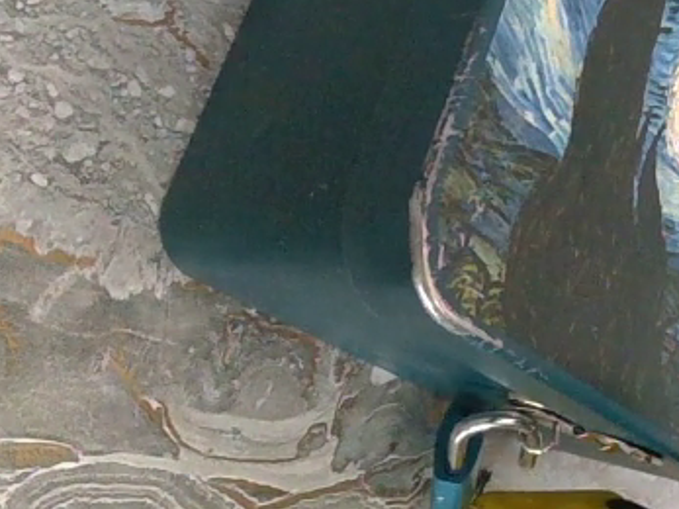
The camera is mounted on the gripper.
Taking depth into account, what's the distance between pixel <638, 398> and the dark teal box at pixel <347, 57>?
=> approx. 7.9 cm
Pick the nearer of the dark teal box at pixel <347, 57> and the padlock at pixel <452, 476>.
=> the dark teal box
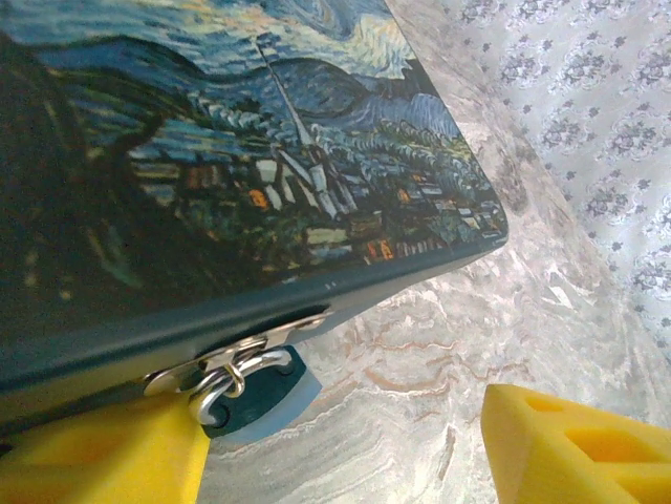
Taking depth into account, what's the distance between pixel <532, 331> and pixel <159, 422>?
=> approx. 26.0 cm
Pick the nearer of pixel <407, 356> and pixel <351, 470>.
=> pixel <351, 470>
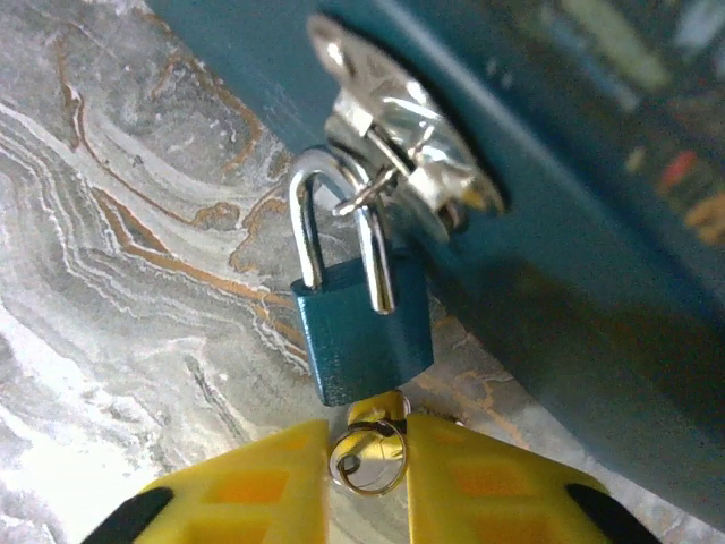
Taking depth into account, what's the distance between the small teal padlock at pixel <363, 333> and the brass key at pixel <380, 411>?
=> approx. 2.0 cm
